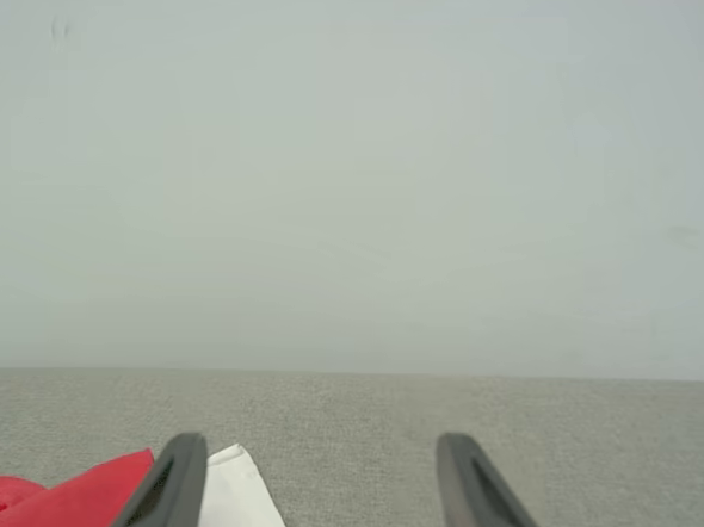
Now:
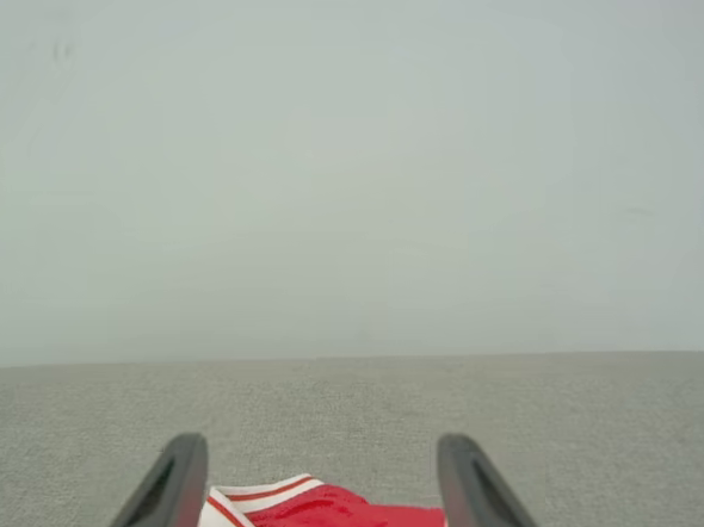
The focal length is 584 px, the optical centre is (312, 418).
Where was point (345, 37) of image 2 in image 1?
[373, 23]
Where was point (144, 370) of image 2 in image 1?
[136, 378]
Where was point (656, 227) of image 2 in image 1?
[700, 246]
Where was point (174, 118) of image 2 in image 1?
[182, 104]
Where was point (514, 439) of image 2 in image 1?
[555, 480]
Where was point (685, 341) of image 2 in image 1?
out of view
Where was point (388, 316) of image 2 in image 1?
[403, 329]
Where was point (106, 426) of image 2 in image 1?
[88, 442]
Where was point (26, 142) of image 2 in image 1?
[20, 124]
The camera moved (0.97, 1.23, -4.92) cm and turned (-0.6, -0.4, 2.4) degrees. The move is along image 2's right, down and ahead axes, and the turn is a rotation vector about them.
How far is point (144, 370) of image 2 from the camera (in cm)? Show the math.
Match in image 1: (136, 378)
Lens distortion: small
Without the rotation = (136, 378) rotated by (0.6, 0.4, -2.4) degrees = (139, 379)
Shift in y = 379 - 370 = 9 px, too small to triangulate
Depth: about 50.5 cm
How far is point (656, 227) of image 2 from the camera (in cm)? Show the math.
Match in image 1: (700, 246)
Lens distortion: too large to triangulate
Depth: about 55.8 cm
